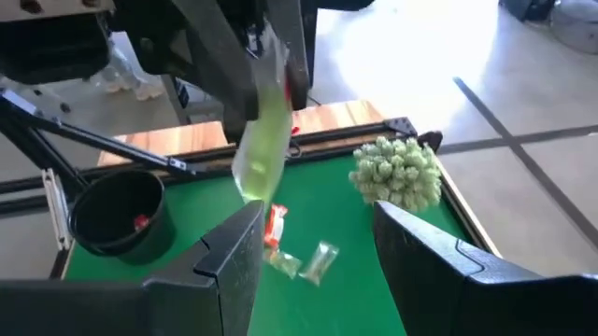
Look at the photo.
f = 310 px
How far are the fingers' ends from the spiky pale-green ball-shaped plant at column 397, row 174? Give it in centimetres.
about 41.0 centimeters
